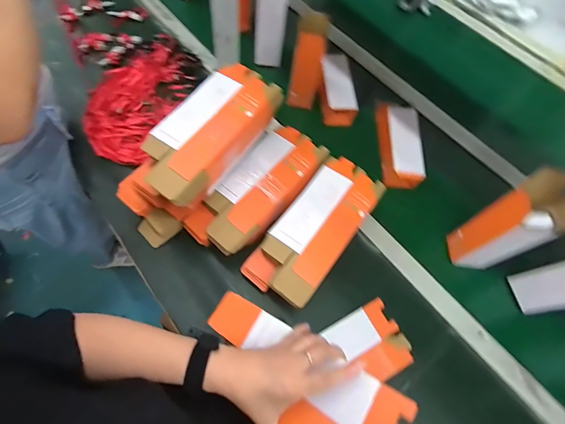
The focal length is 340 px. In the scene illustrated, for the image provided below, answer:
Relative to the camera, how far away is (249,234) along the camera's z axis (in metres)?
0.586

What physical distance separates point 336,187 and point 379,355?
30.8cm

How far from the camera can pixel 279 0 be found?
765 mm

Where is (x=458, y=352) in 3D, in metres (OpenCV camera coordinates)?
(0.307, 0.249, 0.633)

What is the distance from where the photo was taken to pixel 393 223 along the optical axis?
988mm

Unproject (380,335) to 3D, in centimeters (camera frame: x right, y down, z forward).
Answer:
(17.3, 22.3, 62.9)

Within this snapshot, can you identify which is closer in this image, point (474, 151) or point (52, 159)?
point (52, 159)

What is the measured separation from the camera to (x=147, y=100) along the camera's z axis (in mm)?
793

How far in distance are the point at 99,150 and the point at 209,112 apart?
292 mm

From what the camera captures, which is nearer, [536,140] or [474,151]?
[474,151]

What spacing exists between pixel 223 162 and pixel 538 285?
1.947 ft

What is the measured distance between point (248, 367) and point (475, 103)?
1.731 m

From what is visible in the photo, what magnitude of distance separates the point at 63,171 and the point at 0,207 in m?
0.136

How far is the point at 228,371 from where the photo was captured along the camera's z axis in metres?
0.366

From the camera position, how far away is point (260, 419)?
1.189ft

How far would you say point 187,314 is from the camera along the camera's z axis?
640mm

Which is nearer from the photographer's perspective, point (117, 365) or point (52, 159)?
point (117, 365)

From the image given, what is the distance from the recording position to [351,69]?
2.868ft

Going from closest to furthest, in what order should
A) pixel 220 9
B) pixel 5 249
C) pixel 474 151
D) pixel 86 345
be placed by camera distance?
pixel 86 345, pixel 220 9, pixel 474 151, pixel 5 249

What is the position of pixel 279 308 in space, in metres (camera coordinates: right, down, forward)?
(-0.008, 0.179, 0.627)

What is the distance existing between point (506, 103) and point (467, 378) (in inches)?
54.88

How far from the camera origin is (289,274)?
567 mm

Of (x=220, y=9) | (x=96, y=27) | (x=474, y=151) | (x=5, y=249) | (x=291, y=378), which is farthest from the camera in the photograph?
(x=5, y=249)
